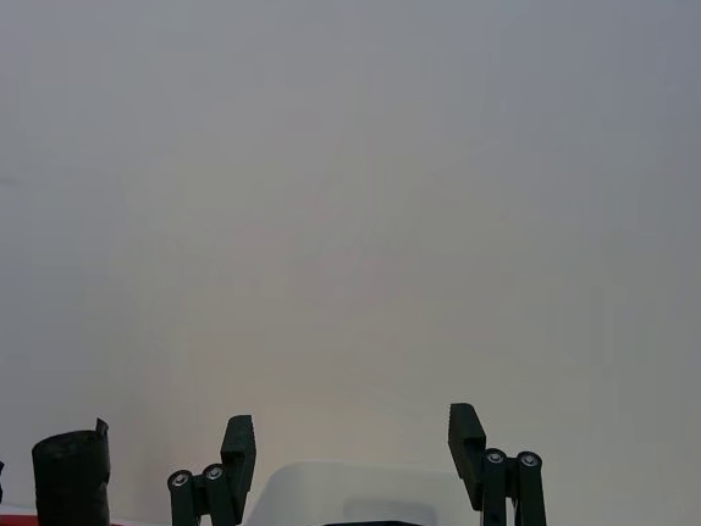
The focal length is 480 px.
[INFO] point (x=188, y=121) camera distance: 406 millimetres.
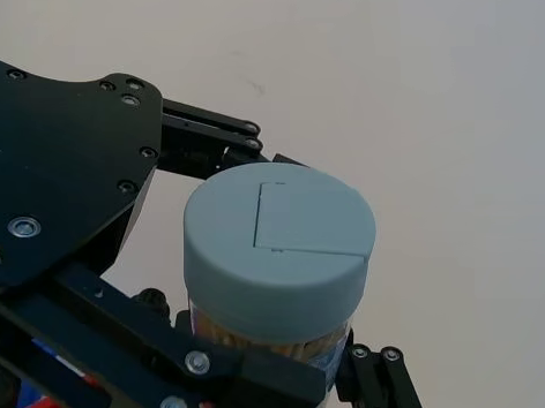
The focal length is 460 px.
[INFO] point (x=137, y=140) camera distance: 137 millimetres.
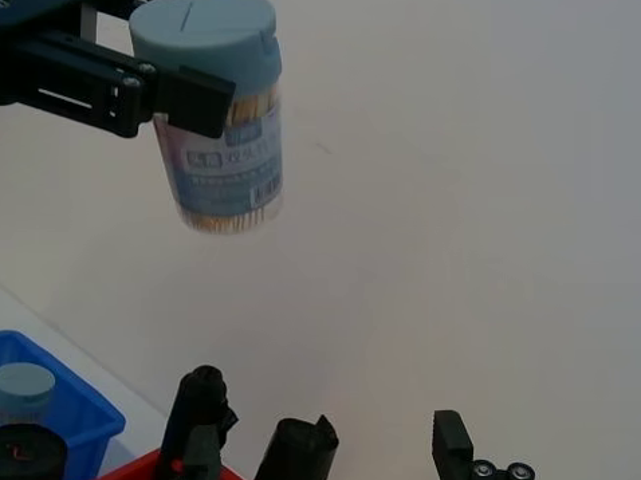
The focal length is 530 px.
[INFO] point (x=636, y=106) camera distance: 375 millimetres.
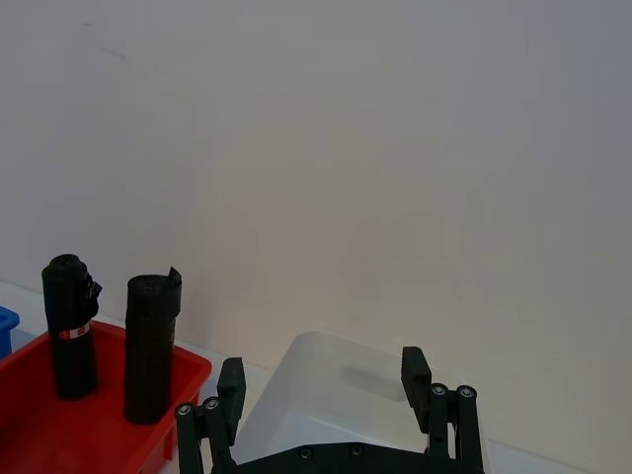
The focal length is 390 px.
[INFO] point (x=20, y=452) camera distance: 363 millimetres.
